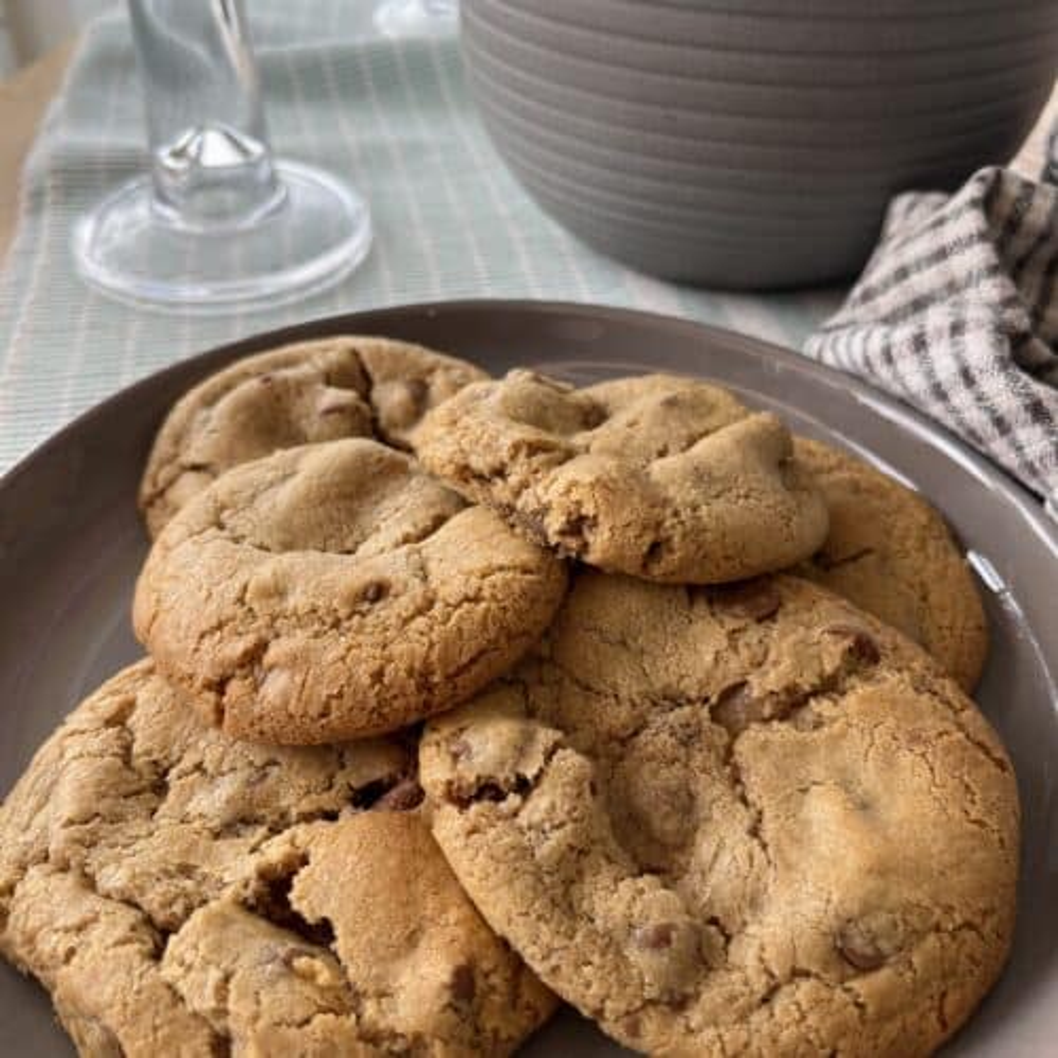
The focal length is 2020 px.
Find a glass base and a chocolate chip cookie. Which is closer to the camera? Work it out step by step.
Glass base: pixel (225, 250), depth ≈ 55.6 cm
Chocolate chip cookie: pixel (337, 595), depth ≈ 35.7 cm
Comparison: 35.7 < 55.6
Closer to the camera: chocolate chip cookie
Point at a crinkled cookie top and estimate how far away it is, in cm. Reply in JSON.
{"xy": [629, 472], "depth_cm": 36.3}
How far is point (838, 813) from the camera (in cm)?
33.6
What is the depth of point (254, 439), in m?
0.42
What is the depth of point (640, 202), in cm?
50.9
